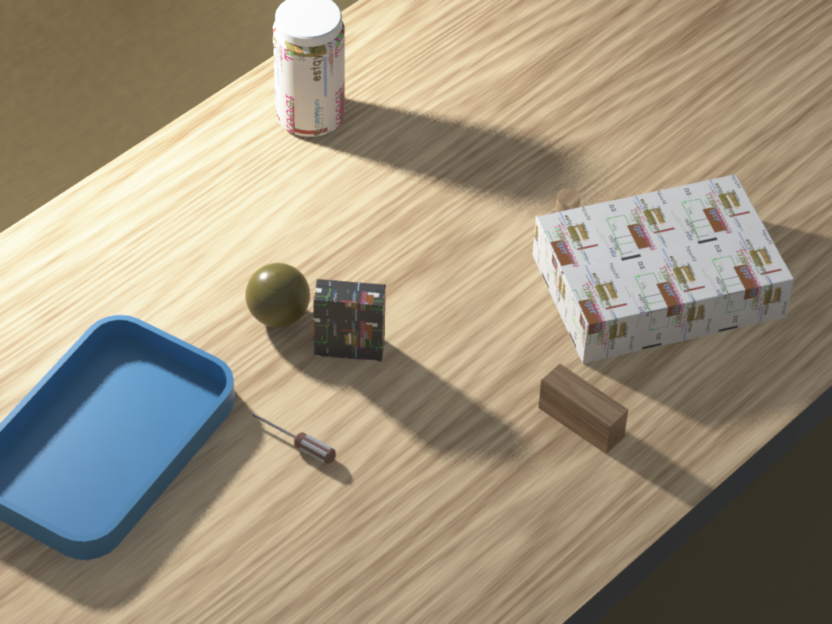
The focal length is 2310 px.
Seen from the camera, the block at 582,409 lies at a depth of 2.27 meters.
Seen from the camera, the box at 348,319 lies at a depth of 2.31 meters.
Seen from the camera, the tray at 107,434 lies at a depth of 2.28 meters.
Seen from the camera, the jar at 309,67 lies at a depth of 2.48 meters.
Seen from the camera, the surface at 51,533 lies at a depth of 2.18 meters.
